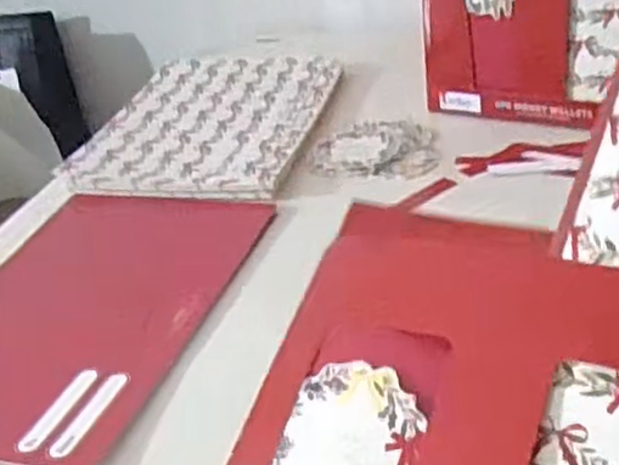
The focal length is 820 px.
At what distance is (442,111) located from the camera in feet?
2.327

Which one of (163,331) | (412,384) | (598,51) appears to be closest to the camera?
(412,384)

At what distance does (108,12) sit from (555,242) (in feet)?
2.761

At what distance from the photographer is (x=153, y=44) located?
104.9 centimetres

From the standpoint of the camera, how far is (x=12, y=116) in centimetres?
92.4

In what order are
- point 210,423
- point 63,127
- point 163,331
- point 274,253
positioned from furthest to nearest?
point 63,127 → point 274,253 → point 163,331 → point 210,423

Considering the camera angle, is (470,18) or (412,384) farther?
(470,18)

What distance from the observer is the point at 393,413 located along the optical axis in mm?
321

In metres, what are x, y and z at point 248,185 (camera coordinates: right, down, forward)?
(-0.045, -0.034, 0.604)

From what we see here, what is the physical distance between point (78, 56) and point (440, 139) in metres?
0.570

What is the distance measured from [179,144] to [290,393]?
1.264ft

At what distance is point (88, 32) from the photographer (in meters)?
1.041

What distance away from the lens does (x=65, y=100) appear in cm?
104.6

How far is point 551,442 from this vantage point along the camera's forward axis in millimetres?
295

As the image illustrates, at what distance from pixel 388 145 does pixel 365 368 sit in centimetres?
34.2

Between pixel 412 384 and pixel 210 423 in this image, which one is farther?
pixel 210 423

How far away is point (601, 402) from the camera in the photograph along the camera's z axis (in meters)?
0.296

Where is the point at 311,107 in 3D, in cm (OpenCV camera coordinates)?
(0.2, -11.0, 72.5)

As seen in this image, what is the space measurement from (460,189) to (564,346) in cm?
29.3

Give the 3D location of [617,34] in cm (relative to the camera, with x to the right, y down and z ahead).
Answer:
(22.6, -14.5, 60.1)

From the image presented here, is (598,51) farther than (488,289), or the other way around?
(598,51)

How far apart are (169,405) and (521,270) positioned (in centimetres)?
20.4

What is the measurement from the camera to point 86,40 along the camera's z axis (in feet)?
3.421
